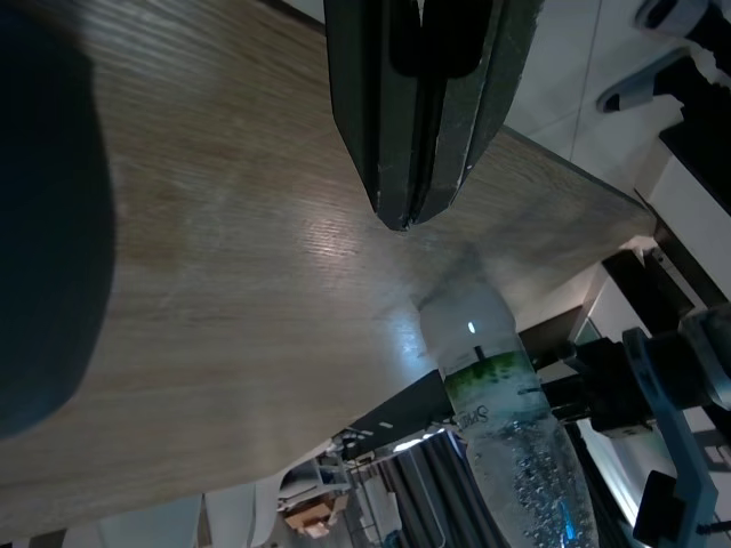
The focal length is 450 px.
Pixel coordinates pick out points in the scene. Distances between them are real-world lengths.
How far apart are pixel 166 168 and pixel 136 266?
5.1cm

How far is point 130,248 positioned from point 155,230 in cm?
1.3

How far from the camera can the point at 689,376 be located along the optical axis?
0.974 ft

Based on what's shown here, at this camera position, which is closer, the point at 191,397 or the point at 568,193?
the point at 568,193

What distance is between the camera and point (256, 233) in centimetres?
17.8

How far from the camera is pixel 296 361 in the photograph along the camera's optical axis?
310 millimetres

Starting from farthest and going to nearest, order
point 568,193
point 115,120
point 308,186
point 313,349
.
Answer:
point 313,349, point 568,193, point 308,186, point 115,120

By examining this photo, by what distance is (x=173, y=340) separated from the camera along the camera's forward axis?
0.229m

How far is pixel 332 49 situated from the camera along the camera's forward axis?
69 mm

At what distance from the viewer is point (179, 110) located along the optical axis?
123mm

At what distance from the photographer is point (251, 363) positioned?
0.943ft

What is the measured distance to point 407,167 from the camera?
80 mm

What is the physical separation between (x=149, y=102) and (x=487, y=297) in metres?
0.249

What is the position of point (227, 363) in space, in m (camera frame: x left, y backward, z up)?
(0.084, -0.275, -0.050)

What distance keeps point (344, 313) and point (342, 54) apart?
20.9 cm

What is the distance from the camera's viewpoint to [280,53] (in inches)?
4.67

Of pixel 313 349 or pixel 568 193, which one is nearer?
pixel 568 193

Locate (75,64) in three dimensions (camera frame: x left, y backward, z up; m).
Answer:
(0.066, -0.104, 0.049)

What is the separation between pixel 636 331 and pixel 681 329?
0.027 m

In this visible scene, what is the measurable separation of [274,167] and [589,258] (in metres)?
0.265

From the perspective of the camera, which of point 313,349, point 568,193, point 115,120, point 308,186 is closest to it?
point 115,120

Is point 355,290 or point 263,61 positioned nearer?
point 263,61

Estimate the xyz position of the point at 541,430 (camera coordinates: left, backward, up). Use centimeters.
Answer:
(-10.5, -27.4, -9.1)
